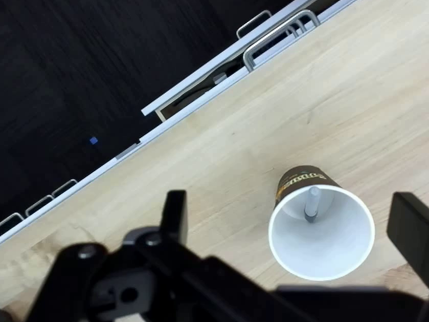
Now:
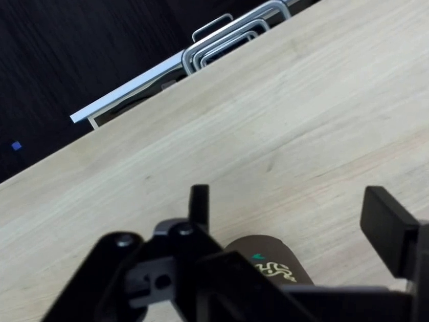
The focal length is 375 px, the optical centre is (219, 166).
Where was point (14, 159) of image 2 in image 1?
[93, 152]
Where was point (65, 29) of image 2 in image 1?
[127, 38]
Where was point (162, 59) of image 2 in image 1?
[211, 55]
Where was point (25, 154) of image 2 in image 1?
[102, 147]
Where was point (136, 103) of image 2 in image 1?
[193, 94]
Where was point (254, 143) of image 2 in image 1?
[298, 107]
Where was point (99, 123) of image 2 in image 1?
[166, 114]
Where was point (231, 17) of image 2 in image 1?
[269, 13]
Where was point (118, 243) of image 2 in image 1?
on the gripper
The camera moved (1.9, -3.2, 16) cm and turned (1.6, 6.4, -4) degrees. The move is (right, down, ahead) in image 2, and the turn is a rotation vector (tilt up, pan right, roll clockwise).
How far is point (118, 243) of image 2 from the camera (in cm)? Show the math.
Same point in image 1: it moves with the camera, so can't triangulate
Depth ≈ 11.0 cm
